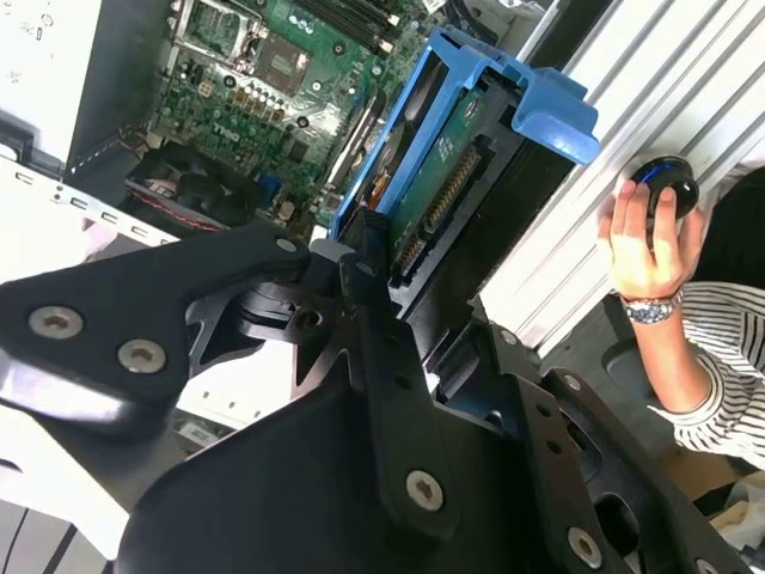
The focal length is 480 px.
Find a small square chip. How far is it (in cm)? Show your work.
Pixel: (282, 62)
Endpoints: (261, 54), (304, 76)
Size in pixels = √((304 − 261)² + (76 − 54)²) = 48 px
Actual size ≈ 4.1 cm
Distance from the camera = focal length × actual size / size in pixels = 480 × 4.1 / 48 = 41.0 cm
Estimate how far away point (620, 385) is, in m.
0.726
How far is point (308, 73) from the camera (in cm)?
43.2
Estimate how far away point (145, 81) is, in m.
0.407
